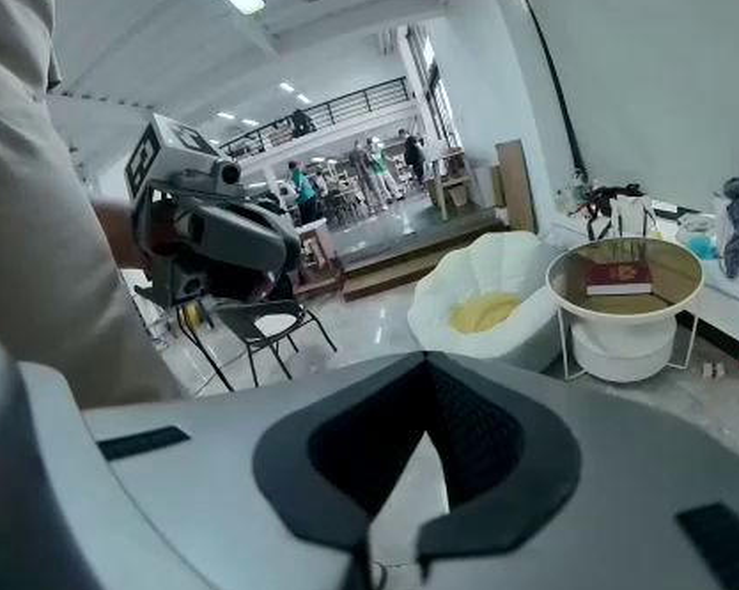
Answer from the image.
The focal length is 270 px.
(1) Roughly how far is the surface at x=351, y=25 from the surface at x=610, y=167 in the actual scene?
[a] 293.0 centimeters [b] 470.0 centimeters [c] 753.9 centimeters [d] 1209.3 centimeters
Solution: [a]
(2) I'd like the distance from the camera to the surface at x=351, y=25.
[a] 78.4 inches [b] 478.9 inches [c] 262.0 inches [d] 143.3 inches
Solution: [a]
